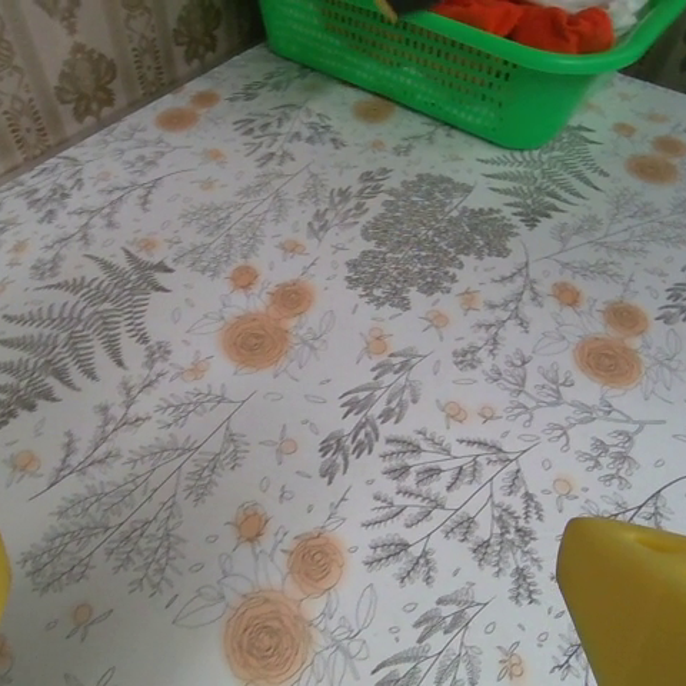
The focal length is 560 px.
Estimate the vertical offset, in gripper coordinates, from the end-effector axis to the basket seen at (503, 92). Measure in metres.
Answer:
0.061 up
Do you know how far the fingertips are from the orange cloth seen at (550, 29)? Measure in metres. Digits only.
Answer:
0.428
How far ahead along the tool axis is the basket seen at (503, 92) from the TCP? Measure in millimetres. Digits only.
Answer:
397
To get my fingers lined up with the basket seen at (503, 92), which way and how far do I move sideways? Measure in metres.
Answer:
0.175 to the right
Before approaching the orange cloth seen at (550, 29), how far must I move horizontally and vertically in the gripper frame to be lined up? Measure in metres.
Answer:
0.190 to the right / 0.101 up
